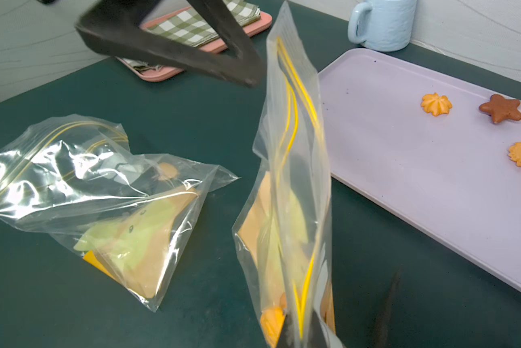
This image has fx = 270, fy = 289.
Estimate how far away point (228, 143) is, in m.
0.38
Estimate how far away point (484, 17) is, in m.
0.46
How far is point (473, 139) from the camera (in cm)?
37.2
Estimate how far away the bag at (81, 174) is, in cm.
26.5
